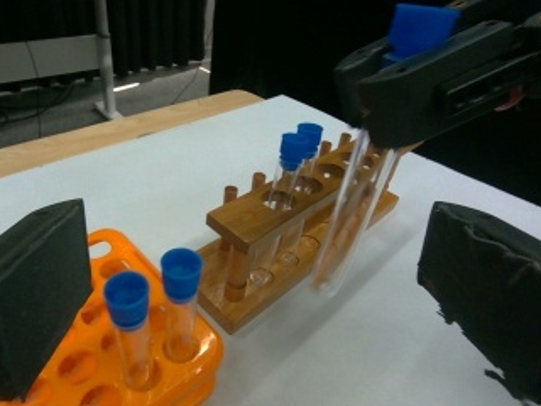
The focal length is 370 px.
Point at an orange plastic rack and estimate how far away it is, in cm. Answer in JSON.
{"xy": [78, 381], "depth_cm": 17.1}
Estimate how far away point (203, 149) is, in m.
0.45
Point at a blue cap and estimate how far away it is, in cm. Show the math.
Pixel: (125, 286)
Edge pixels: (126, 271), (126, 329)
Span in the image = 329 - 271 = 58 px
Real span ≈ 2.1 cm
Distance from the camera = focal length * real span / span in the image = 370 * 2.1 / 58 = 13.4 cm
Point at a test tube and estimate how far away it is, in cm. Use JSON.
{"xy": [181, 261], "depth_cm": 14.6}
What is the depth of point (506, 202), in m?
0.42
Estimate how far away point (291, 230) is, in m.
0.27
